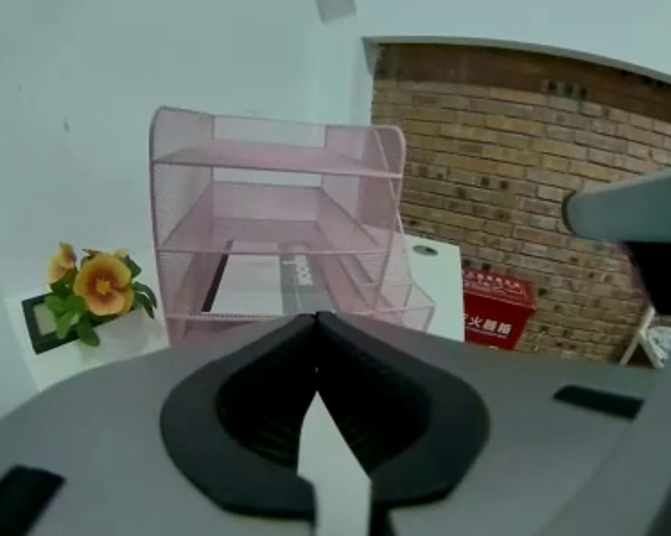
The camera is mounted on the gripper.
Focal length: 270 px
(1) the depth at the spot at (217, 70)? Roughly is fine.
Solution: About 47 cm
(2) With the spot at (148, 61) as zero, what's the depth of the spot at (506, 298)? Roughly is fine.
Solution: About 62 cm
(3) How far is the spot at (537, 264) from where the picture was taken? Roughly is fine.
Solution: About 100 cm
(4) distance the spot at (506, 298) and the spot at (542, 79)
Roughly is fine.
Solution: About 82 cm
